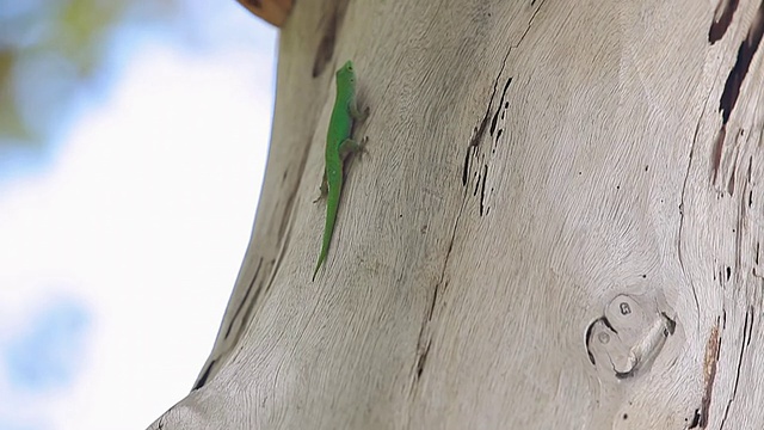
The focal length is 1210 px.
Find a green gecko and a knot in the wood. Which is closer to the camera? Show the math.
Green gecko: at (339, 148), depth ≈ 71.2 cm
Knot in the wood: at (627, 337), depth ≈ 56.0 cm
Depths: 56.0 < 71.2
Answer: knot in the wood
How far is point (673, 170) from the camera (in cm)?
58.7
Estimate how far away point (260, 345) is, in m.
0.657
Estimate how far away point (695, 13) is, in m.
0.607
